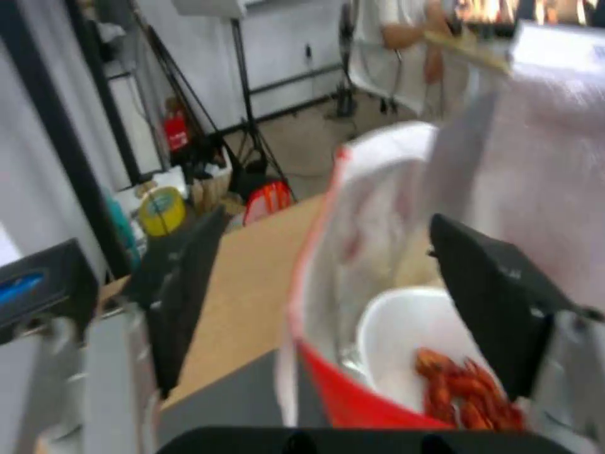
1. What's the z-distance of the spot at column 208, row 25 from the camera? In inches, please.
98.2 inches
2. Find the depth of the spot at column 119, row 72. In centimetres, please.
143.8 centimetres
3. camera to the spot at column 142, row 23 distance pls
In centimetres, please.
205.6 centimetres
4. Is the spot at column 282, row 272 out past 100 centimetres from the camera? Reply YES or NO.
NO
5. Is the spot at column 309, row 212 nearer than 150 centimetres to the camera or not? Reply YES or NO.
YES
